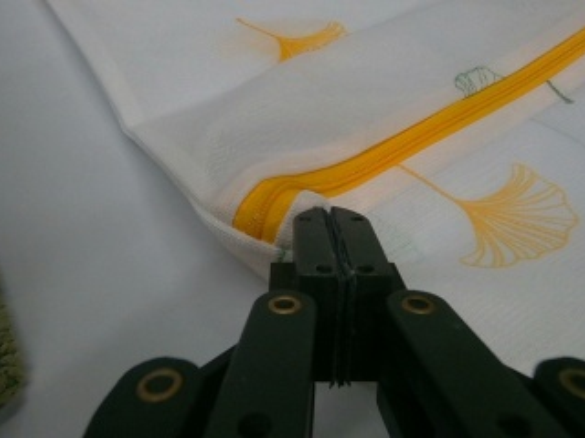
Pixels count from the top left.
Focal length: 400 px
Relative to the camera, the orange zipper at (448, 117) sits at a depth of 159 millimeters.
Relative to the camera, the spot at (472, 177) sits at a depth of 136 millimeters.
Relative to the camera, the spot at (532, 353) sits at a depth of 92 millimeters.
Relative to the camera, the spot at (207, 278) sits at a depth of 118 millimeters.
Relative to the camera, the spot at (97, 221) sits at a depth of 129 millimeters.
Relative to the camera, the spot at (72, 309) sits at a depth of 114 millimeters.
